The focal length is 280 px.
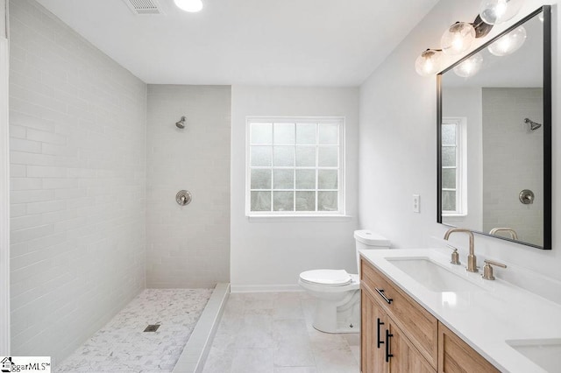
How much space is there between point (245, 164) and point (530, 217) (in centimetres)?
259

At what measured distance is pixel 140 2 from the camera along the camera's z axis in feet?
5.58

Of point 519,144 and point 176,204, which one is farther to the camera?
point 176,204

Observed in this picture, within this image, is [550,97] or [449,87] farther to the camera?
[449,87]

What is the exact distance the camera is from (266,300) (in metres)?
3.04

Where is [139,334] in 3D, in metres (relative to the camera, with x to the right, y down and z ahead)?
(-1.17, 1.22, 2.32)

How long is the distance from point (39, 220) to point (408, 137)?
256 cm

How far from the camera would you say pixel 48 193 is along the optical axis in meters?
1.83

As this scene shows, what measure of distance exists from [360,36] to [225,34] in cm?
101

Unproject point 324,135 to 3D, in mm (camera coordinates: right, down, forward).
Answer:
(537, -622, 3389)

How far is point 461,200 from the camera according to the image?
1.52m

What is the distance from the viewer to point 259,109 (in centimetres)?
324

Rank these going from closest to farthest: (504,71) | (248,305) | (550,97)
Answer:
(550,97) < (504,71) < (248,305)

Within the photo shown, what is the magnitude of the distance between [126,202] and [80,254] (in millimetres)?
776

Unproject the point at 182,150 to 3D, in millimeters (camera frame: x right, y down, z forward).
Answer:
(-1129, -420, 3229)

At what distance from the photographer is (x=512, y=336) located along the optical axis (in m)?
0.79

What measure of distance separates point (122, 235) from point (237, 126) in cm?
166

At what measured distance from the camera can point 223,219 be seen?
3250 millimetres

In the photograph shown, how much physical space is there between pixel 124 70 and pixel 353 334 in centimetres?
326

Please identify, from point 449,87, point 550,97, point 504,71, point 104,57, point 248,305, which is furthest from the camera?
point 248,305

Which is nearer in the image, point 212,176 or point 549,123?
point 549,123

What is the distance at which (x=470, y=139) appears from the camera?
1453 millimetres

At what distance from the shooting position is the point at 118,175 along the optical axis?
105 inches
